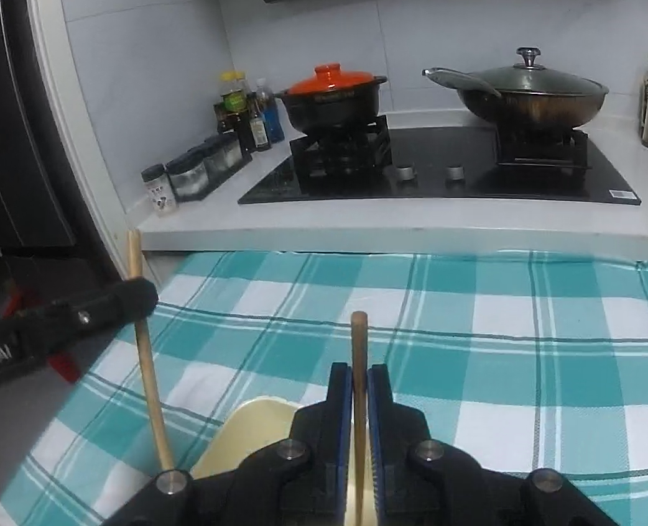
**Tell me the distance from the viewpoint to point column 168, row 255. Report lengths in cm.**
~78.8 cm

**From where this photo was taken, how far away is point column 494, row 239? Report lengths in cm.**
~49.9 cm

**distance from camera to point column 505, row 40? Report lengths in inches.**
~30.4 in

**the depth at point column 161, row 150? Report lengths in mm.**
~838 mm

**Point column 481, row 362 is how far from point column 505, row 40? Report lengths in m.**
~0.838 m

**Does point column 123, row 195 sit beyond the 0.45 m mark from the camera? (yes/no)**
Yes

